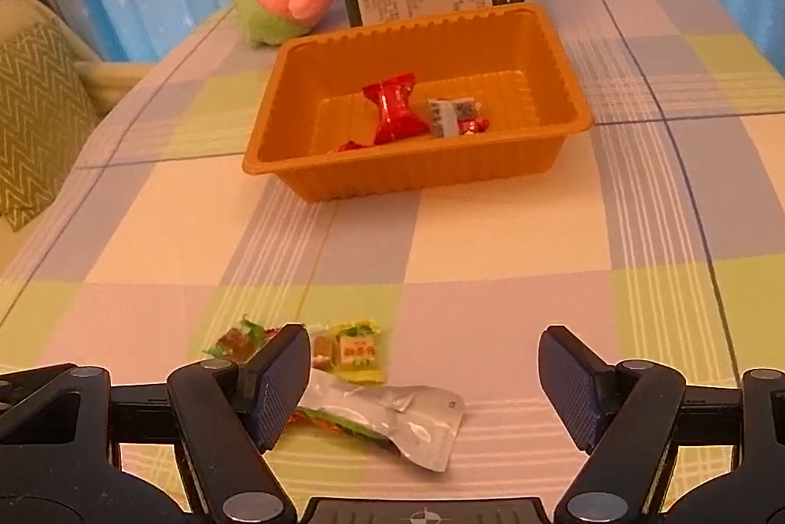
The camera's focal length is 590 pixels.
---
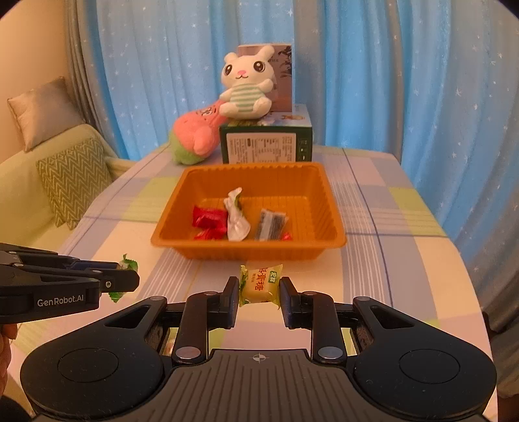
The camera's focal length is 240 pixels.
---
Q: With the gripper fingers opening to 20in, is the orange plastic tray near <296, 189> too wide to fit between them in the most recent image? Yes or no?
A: No
